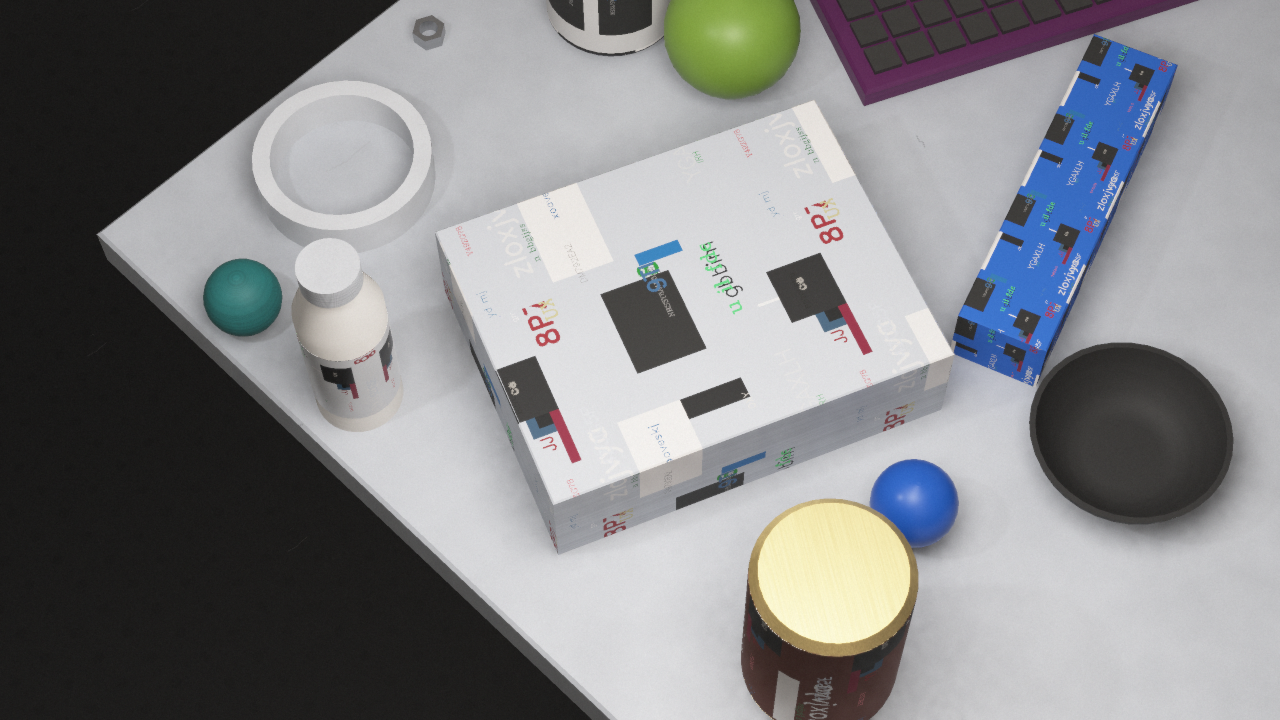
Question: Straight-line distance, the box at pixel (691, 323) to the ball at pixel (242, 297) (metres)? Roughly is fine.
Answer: 0.23 meters

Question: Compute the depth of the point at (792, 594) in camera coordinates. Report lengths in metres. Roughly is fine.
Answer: 0.96 meters

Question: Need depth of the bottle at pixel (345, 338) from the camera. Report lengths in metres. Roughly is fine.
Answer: 1.05 meters

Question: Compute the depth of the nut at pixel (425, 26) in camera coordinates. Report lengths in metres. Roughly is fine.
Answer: 1.24 meters

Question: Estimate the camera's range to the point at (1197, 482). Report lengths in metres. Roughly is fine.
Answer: 1.09 meters

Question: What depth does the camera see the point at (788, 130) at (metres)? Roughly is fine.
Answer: 1.14 meters

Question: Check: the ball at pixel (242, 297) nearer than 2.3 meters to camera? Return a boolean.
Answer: True

